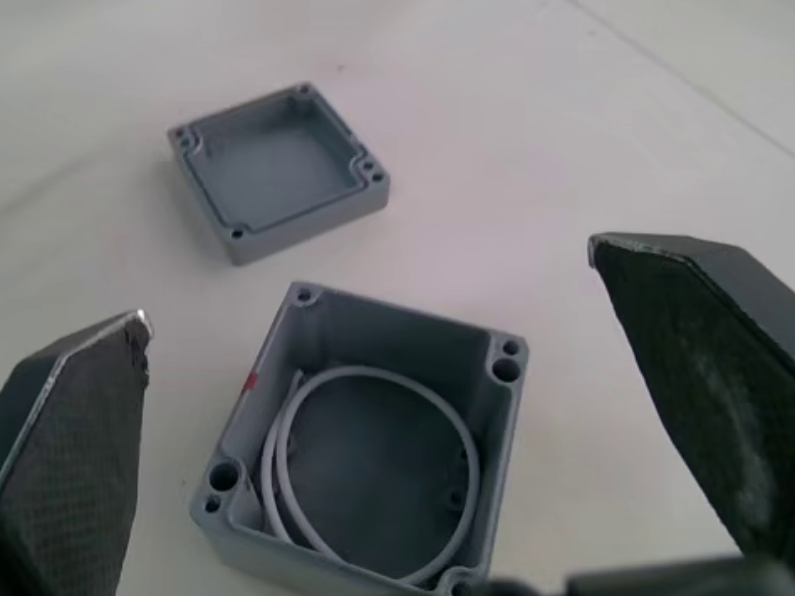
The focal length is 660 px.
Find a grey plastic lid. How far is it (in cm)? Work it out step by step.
Position in the image: (279, 172)
Endpoints: (197, 201), (354, 137)
Span in pixels = √((354 − 197)² + (201 − 137)²) = 170 px
True span ≈ 7.1 cm
Depth = focal length × true span ÷ span in pixels = 660 × 7.1 ÷ 170 = 27.6 cm
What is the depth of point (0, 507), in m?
0.060
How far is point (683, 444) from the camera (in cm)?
8.0
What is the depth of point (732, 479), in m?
0.070
